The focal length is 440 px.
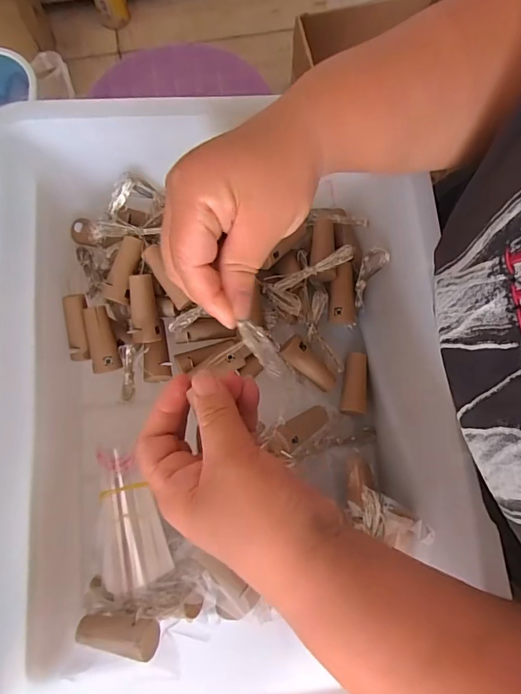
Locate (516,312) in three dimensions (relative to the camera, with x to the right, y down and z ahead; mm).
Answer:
(109, -15, 189)

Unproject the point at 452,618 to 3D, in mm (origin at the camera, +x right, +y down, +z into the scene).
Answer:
(84, 119, 195)

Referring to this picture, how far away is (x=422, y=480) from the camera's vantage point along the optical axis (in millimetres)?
294

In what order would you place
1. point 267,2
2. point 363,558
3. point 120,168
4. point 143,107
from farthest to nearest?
point 267,2
point 120,168
point 143,107
point 363,558

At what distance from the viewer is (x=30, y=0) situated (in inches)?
33.67

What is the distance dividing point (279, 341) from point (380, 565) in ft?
0.647

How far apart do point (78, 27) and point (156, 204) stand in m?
0.872

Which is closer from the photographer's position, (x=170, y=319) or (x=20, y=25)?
(x=170, y=319)

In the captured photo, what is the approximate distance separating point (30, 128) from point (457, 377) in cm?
29.9

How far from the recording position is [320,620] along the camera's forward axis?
0.624ft

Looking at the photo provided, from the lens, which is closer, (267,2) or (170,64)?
(170,64)

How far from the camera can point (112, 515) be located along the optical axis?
0.320m

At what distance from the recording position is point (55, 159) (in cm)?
31.5

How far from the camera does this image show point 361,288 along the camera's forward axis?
35.2 centimetres

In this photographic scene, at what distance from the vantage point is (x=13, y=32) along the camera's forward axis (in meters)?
0.764

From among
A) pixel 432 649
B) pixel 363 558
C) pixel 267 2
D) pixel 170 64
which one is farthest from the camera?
pixel 267 2

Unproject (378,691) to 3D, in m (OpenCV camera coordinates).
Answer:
(0.048, 0.141, 0.182)

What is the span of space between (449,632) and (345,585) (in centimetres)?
4.7

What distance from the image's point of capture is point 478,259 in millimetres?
210

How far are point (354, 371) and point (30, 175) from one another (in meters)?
0.283

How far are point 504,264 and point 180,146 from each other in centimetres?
23.0

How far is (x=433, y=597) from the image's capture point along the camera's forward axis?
0.205m

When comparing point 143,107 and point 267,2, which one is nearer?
point 143,107
